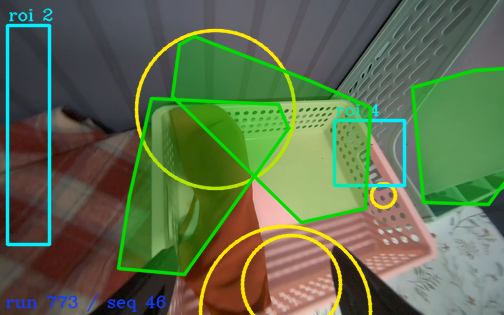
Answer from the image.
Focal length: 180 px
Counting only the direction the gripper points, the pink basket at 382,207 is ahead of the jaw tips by 0.155m.
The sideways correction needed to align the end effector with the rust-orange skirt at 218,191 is 0.042m to the left.
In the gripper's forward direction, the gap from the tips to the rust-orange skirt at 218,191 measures 0.115m.
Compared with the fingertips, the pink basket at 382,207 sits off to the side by 0.208m to the right.
